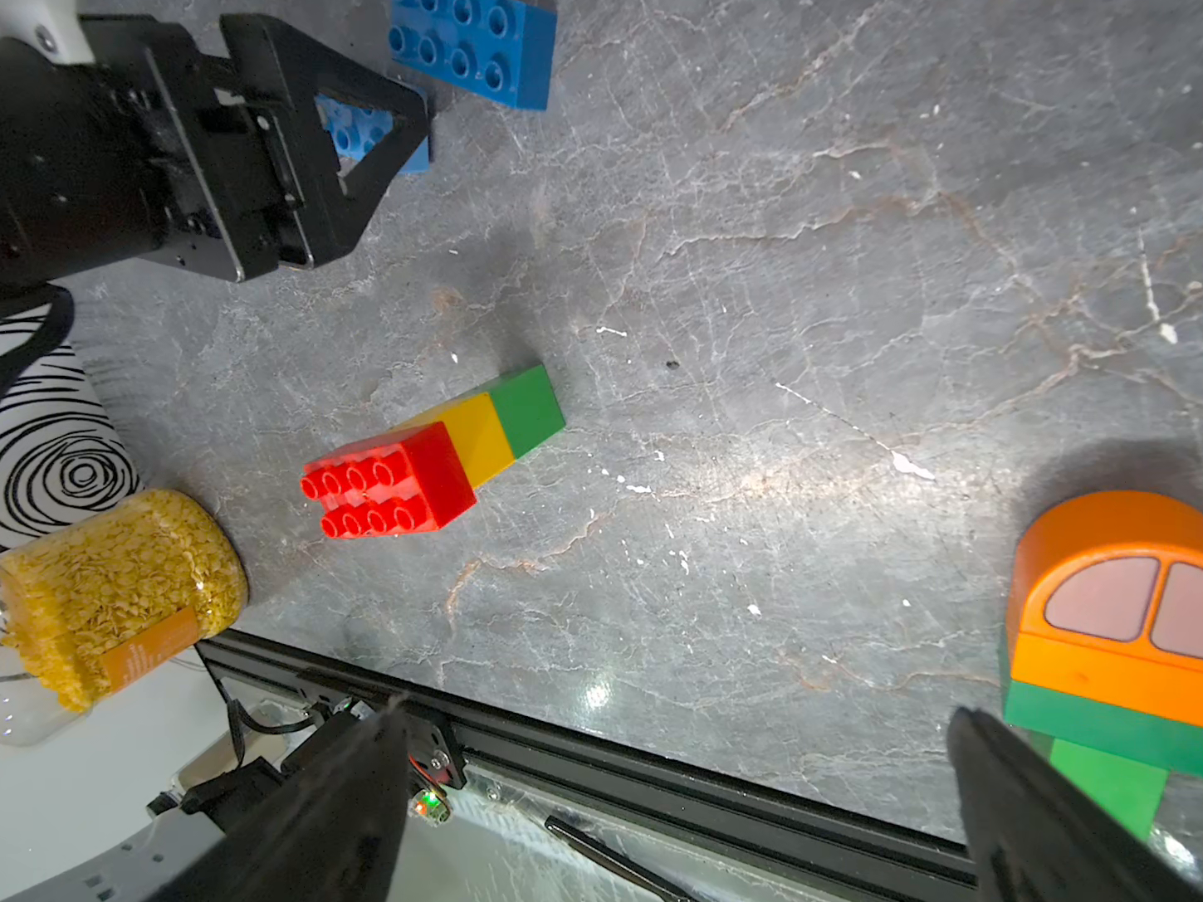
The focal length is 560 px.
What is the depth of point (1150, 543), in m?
0.162
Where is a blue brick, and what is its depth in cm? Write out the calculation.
Pixel: (478, 40)
Opposite edges: (391, 13), (551, 66)
Size in pixels = sqrt((551 - 391)**2 + (66 - 13)**2) = 169 px
True size ~ 6.6 cm
Distance = focal length * true size / size in pixels = 560 * 6.6 / 169 = 21.9 cm
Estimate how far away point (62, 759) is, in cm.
54.9
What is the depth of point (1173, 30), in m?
0.144
